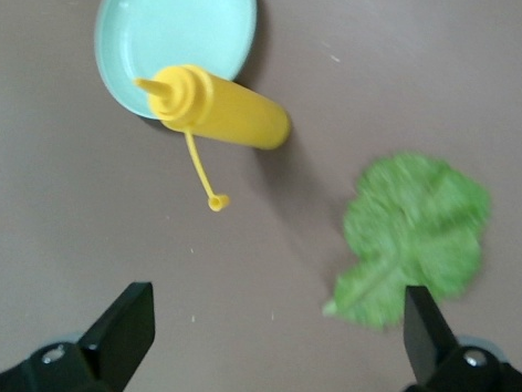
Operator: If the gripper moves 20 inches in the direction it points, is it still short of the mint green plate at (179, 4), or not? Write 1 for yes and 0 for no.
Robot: 0
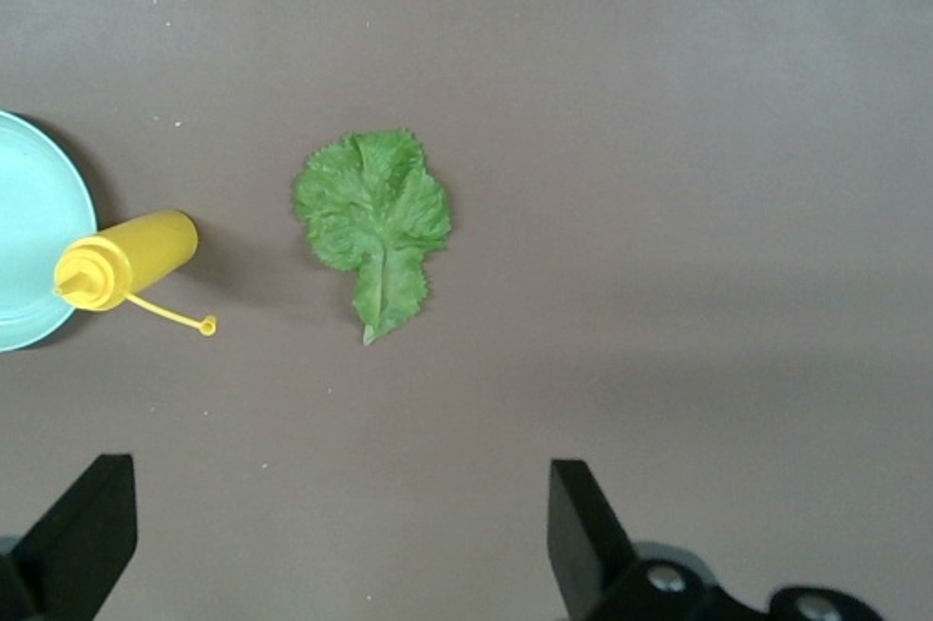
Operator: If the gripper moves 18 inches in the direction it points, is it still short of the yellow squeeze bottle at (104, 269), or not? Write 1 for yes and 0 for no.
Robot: 0
